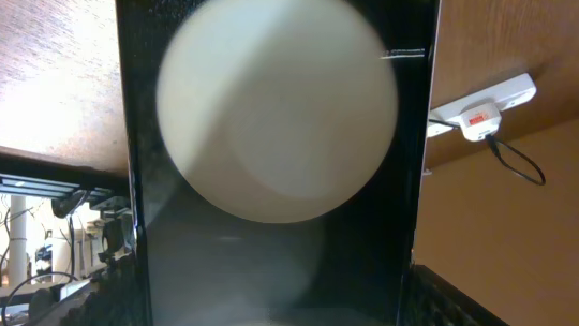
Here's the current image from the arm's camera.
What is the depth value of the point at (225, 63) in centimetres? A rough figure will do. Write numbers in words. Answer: eight centimetres
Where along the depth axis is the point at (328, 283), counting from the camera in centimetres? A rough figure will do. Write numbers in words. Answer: nine centimetres
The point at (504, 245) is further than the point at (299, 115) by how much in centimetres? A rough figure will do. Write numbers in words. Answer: seventy-one centimetres
